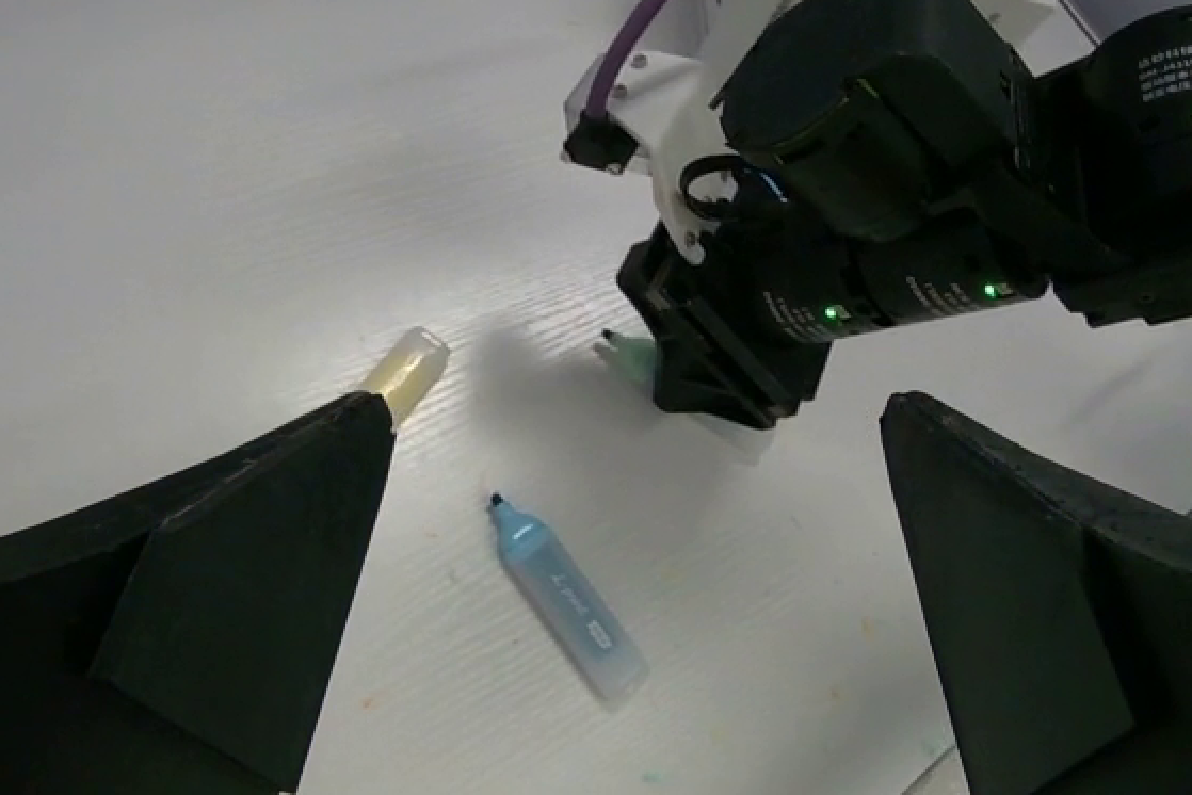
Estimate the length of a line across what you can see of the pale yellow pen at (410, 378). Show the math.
True size ~ 2.5 cm
Endpoints: (384, 357), (427, 392)
Apparent size = sqrt((427 - 384)**2 + (392 - 357)**2) = 55 px
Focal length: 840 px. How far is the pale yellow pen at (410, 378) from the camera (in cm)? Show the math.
Depth = focal length * true size / apparent size = 840 * 2.5 / 55 = 38.2 cm
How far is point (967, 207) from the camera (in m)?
0.237
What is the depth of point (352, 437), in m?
0.134
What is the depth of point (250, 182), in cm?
39.8
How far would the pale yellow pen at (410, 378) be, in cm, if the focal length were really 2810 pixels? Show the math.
Depth = focal length * true size / apparent size = 2810 * 2.5 / 55 = 127.7 cm
